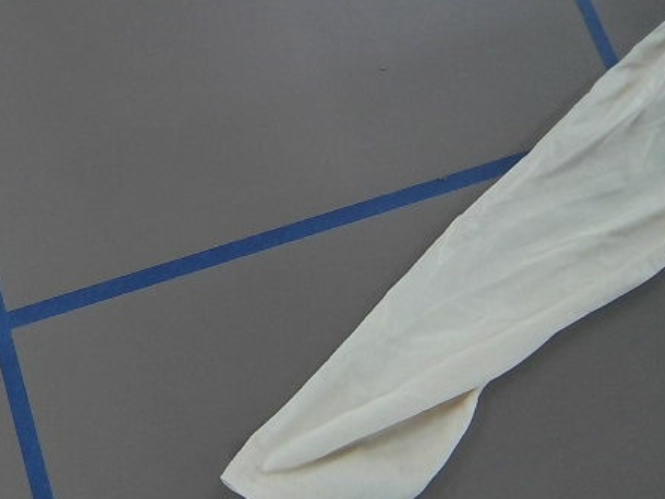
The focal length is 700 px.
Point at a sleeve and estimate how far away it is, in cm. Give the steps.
Position in the image: (607, 201)
Opposite edges: (457, 218), (563, 327)
Span in pixels = √((563 − 457)² + (327 − 218)²) = 152 px
Real span ≈ 8.3 cm
Distance from the camera = focal length × real span ÷ span in pixels = 700 × 8.3 ÷ 152 = 38.2 cm
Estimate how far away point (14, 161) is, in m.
0.398
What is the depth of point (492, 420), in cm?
38.3
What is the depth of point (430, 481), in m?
0.373
